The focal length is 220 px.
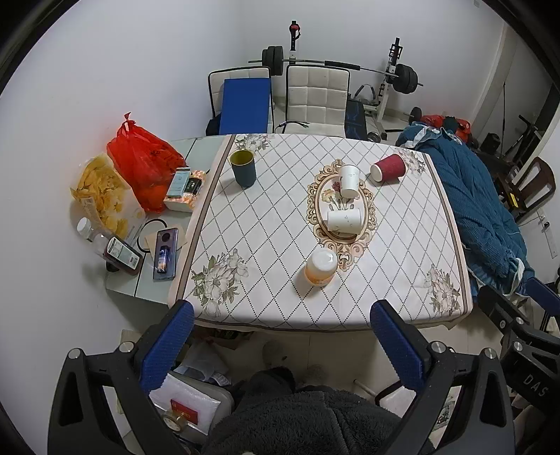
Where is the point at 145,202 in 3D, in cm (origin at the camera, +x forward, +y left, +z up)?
(60.3, 43.4, 8.6)

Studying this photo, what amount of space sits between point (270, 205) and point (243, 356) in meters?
0.866

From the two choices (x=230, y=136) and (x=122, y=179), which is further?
(x=230, y=136)

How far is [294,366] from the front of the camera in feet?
3.194

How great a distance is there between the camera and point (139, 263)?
1.769 ft

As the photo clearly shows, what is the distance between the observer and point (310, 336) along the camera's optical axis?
3.486ft

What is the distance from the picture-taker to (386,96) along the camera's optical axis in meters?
1.790

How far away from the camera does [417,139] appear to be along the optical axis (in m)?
1.468

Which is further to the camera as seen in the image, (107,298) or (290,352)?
(290,352)

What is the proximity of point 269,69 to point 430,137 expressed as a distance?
139.1cm

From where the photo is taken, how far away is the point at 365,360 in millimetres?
973

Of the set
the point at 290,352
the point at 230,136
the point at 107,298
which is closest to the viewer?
the point at 107,298

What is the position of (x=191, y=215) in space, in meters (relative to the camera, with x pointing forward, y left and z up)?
(0.632, 0.275, 0.039)

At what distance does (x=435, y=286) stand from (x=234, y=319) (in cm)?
56.4

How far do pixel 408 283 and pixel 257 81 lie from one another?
1295 millimetres

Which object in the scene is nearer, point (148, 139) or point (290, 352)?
point (148, 139)

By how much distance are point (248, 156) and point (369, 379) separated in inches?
49.15

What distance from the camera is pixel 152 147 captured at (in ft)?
1.851

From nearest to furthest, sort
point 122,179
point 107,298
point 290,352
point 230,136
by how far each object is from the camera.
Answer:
point 122,179
point 107,298
point 230,136
point 290,352

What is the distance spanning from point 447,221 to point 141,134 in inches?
41.83

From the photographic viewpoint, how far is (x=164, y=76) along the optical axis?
0.681m

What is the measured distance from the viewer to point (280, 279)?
523 mm

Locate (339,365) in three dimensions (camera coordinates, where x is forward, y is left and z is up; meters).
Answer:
(0.970, -0.326, -0.743)
